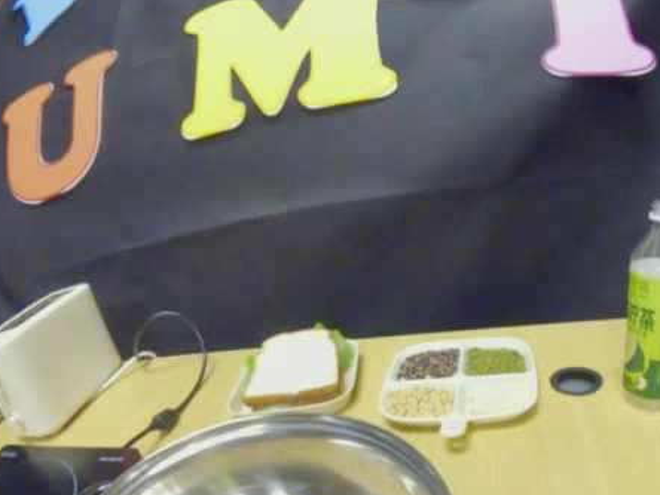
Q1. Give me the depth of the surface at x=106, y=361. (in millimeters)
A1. Approx. 705 mm

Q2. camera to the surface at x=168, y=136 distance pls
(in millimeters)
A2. Approx. 788 mm

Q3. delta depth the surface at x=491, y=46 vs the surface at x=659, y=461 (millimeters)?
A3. Approx. 366 mm

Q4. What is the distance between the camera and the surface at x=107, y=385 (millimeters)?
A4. Approx. 677 mm

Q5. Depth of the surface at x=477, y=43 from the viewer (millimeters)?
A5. Approx. 631 mm

